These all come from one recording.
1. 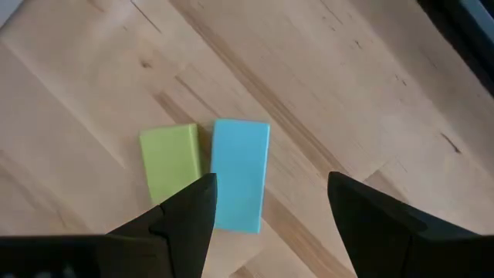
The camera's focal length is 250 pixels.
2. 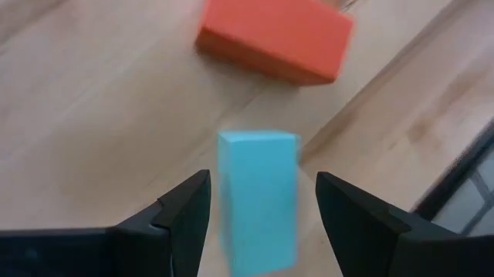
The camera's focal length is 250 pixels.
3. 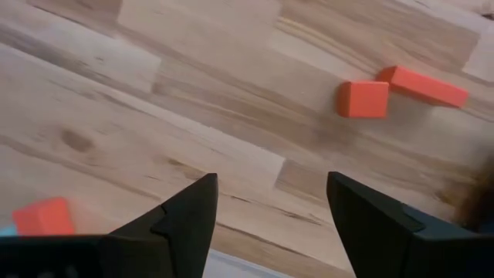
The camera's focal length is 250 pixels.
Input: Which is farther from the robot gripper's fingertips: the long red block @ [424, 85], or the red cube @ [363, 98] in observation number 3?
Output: The long red block
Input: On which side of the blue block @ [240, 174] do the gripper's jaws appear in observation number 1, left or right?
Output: Right
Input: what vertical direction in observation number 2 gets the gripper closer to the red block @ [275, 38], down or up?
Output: Up
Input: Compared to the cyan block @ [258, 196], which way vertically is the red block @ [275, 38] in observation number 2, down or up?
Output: Up
